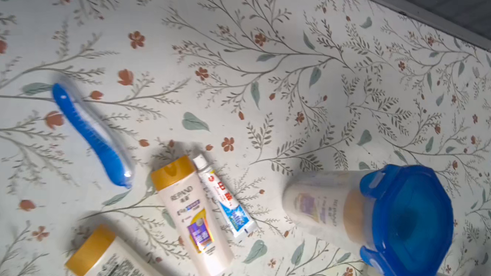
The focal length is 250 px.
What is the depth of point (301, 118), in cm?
33.2
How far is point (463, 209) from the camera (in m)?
0.453
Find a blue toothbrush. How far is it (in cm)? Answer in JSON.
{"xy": [107, 147], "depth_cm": 23.4}
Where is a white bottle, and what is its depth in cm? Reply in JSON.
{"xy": [176, 181], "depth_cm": 24.7}
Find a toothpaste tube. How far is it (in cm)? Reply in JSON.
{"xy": [241, 224], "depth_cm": 28.8}
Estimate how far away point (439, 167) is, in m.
0.434
